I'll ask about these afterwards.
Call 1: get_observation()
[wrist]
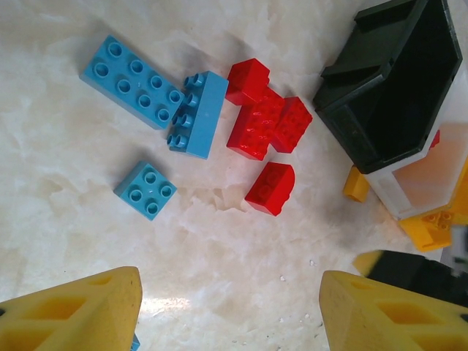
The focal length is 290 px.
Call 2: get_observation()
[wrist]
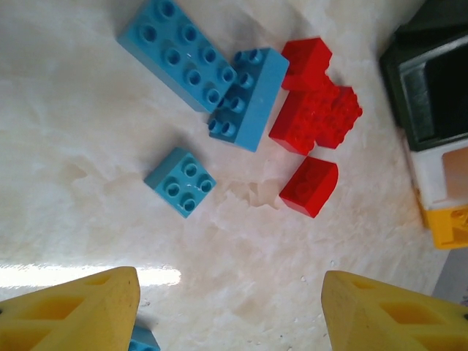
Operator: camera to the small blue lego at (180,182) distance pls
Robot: about 7.0 in
